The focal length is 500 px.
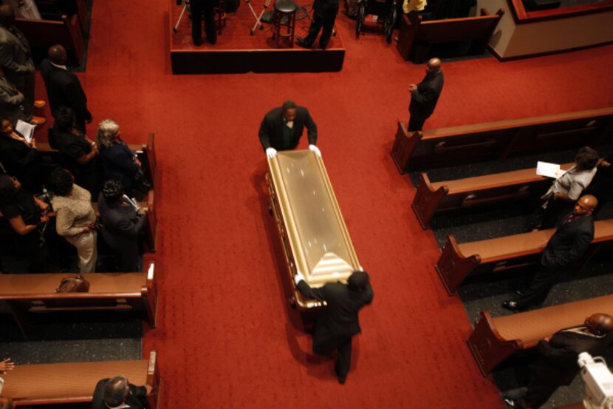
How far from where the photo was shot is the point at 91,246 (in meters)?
3.93

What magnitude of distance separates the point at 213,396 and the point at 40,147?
2.59 m

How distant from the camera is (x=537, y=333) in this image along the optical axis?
3.99 m

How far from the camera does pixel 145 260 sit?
446cm

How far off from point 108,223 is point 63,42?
3059mm

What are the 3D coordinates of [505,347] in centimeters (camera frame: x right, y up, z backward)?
(150, -108, -380)

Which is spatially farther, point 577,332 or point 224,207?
point 224,207

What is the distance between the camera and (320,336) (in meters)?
3.74

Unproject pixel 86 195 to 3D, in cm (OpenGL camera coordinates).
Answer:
(-161, 7, -371)

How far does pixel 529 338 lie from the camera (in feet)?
13.0

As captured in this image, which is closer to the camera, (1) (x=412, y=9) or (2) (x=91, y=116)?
(2) (x=91, y=116)

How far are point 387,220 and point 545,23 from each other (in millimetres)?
3836

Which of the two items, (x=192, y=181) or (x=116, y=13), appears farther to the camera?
(x=116, y=13)

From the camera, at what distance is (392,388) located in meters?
4.01

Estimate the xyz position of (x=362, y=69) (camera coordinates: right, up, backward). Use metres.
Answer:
(0.72, 1.73, -6.49)

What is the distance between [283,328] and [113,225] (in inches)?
62.8

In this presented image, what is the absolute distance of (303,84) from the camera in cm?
619

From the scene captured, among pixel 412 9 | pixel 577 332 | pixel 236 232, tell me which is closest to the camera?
pixel 577 332

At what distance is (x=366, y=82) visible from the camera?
6.34 m

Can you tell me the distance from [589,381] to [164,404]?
2910mm

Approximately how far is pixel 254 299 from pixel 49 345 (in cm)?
162

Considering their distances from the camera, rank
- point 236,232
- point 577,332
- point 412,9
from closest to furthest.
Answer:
point 577,332
point 236,232
point 412,9

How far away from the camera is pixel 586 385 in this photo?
3.25 meters
